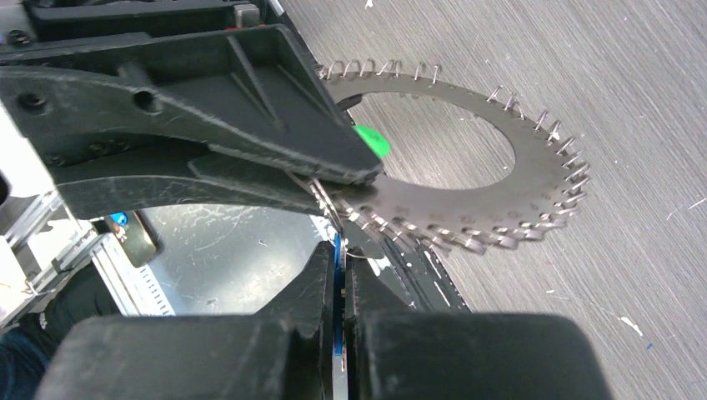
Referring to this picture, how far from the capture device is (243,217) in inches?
22.40

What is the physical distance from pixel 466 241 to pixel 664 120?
1.314ft

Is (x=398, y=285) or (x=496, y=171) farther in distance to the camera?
(x=398, y=285)

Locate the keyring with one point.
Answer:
(467, 196)

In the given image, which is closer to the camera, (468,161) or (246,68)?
(246,68)

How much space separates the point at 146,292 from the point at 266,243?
0.291 m

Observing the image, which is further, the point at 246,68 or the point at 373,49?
the point at 373,49

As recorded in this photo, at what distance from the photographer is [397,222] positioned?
0.121 metres

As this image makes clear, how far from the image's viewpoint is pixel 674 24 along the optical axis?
36.0cm

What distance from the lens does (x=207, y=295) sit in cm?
61.7

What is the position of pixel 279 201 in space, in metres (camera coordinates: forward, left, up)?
(0.140, 0.027, 0.001)

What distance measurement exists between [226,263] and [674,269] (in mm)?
593

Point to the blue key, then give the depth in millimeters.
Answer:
(337, 275), 104 millimeters

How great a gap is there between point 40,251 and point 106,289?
172 millimetres

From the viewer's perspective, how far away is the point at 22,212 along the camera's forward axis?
0.728 m

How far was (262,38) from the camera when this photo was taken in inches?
5.83

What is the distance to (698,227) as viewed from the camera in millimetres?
376

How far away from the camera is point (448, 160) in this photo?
454 millimetres

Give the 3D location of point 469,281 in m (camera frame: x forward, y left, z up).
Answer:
(0.466, -0.156, -0.099)
